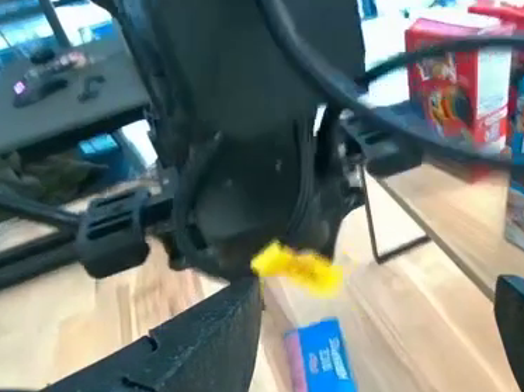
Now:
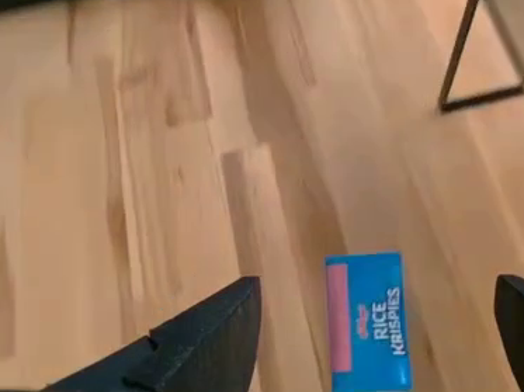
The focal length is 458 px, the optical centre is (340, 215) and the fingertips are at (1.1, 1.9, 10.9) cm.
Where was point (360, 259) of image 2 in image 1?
[308, 327]
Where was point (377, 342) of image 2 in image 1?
[325, 373]
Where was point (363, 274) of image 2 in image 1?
[310, 336]
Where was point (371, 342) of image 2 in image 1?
[321, 374]
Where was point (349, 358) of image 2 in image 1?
[305, 388]
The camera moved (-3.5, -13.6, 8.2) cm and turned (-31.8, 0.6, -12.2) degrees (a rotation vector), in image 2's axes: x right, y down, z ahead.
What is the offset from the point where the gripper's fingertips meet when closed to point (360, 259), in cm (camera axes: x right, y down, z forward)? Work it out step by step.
Match in image 1: (308, 327)
Lens distortion: small
With the camera's turn undone = (308, 327) rotated by (31.8, -0.6, 12.2) degrees = (307, 57)
Disparity in y = 57 − 259 = -202 px
Pixels from centre = 57 − 215 = -158 px
Depth = (focal length × move down − pixels from centre × move ahead) ÷ disparity = (458 × (-13.6) − (-158) × 8.2) ÷ (-202) = (-6228.8 − (-1295.6)) ÷ (-202) = -4933.2 ÷ (-202) = 24.4 cm
Right of the camera = (x − centre x) × depth ÷ focal length = (360 − 340) × 24.4 ÷ 458 = 1.1 cm
Down from the camera = (y − centre y) × depth ÷ focal length = (259 − 215) × 24.4 ÷ 458 = 2.3 cm
From the fingertips = (right, down, depth) − fingertips = (1.1, 2.3, 24.4) − (1.1, 1.9, 10.9) = (0.0, 0.4, 13.5) cm
Between the fingers? no
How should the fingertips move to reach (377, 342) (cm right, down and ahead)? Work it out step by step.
Match in image 1: (325, 373)
Lens distortion: small
With the camera's turn undone = (325, 373) rotated by (31.8, -0.6, 12.2) degrees = (316, 106)
Disparity in y = 106 − 342 = -236 px
Pixels from centre = 106 − 215 = -109 px
Depth = (focal length × move down − pixels from centre × move ahead) ÷ disparity = (458 × (-13.6) − (-109) × 8.2) ÷ (-236) = (-6228.8 − (-893.8)) ÷ (-236) = -5335 ÷ (-236) = 22.6 cm
Right of the camera = (x − centre x) × depth ÷ focal length = (377 − 340) × 22.6 ÷ 458 = 1.8 cm
Down from the camera = (y − centre y) × depth ÷ focal length = (342 − 215) × 22.6 ÷ 458 = 6.3 cm
From the fingertips = (right, down, depth) − fingertips = (1.8, 6.3, 22.6) − (1.1, 1.9, 10.9) = (0.7, 4.4, 11.7) cm
Between the fingers? no
